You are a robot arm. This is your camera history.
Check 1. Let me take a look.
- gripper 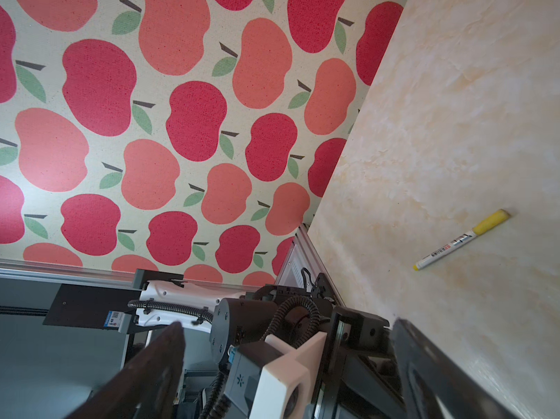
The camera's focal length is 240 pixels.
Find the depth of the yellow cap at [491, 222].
0.280 m.

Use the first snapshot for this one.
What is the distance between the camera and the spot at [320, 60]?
0.589 m.

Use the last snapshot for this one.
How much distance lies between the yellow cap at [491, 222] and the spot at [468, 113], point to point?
0.165 m.

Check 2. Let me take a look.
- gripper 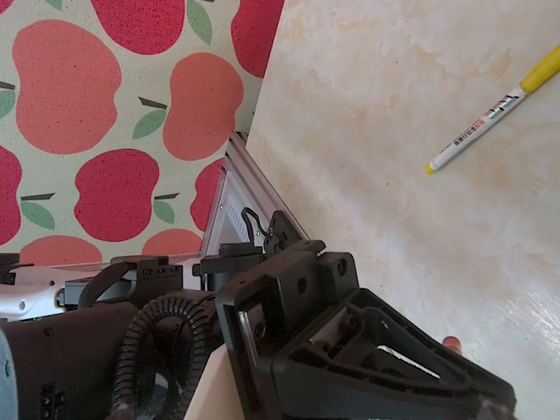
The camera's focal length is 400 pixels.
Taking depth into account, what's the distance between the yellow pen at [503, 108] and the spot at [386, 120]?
0.131 m.

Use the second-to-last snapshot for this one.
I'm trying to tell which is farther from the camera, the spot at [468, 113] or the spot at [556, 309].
The spot at [468, 113].

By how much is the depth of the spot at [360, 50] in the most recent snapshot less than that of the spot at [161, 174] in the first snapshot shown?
0.187 m.

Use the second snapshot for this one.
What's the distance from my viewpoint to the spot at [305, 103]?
0.536 m.

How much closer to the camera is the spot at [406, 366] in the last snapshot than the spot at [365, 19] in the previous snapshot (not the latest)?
0.403 m.

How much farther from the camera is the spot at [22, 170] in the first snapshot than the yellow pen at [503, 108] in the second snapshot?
0.267 m.

